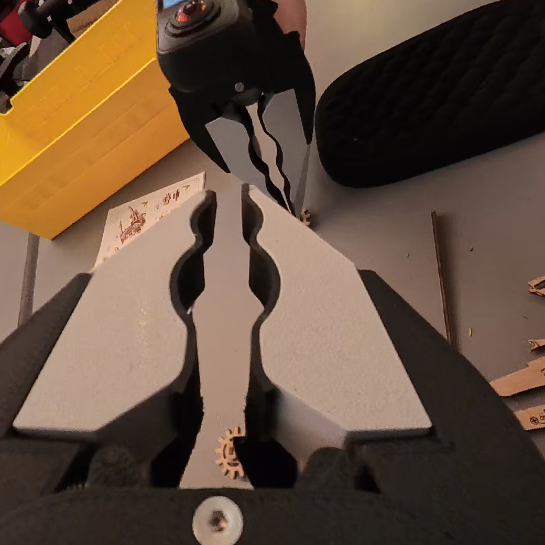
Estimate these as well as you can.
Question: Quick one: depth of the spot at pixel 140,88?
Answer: 39.2 cm

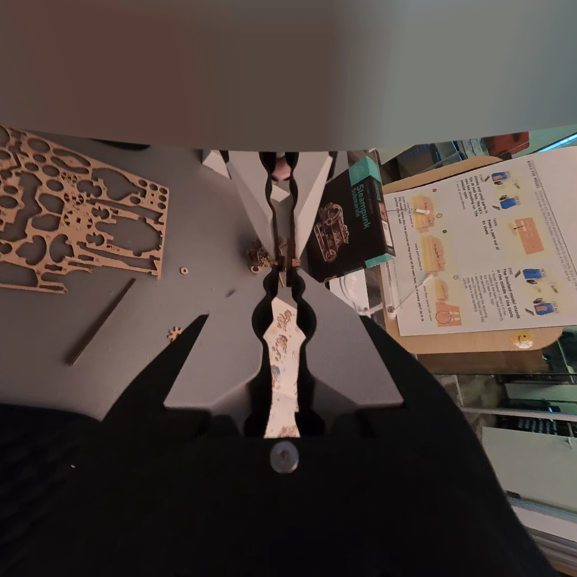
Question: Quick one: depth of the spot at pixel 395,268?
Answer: 45.3 cm

